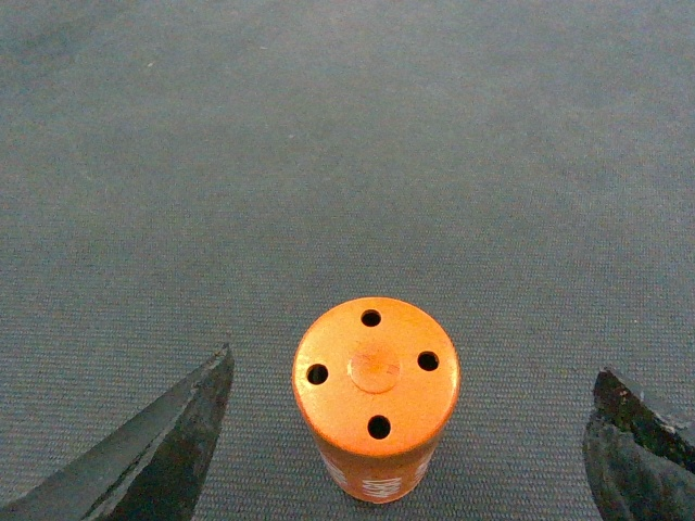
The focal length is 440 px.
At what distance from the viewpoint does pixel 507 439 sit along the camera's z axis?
0.594ft

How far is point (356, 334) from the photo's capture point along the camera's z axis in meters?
0.123

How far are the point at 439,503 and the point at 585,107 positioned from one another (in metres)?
0.316

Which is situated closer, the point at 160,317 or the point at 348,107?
the point at 160,317

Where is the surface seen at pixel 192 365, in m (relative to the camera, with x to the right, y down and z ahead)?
(-0.077, 0.045, 0.206)

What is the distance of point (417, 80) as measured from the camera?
0.376 m

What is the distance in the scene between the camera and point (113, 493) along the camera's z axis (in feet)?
0.203

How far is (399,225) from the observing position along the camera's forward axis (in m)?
0.260

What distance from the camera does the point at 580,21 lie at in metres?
0.448

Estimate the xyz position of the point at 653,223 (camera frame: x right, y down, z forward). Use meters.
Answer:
(0.176, -0.028, 0.257)

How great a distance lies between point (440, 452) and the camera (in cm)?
17.9

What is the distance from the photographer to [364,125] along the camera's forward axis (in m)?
0.331

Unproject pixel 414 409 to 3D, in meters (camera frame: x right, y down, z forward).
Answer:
(0.015, 0.035, 0.109)

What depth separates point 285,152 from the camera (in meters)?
0.311

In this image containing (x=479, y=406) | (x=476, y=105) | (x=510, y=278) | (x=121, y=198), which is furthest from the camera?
(x=476, y=105)

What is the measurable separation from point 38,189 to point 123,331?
0.493 ft

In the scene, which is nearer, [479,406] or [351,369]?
[351,369]

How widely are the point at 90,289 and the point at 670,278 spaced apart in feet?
1.025

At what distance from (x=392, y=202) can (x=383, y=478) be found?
0.182 metres

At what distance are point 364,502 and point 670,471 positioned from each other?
12.2 cm

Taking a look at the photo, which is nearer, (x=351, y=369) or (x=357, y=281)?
(x=351, y=369)

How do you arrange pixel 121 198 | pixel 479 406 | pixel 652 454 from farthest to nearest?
pixel 121 198 → pixel 479 406 → pixel 652 454

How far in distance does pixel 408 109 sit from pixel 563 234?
0.532 feet
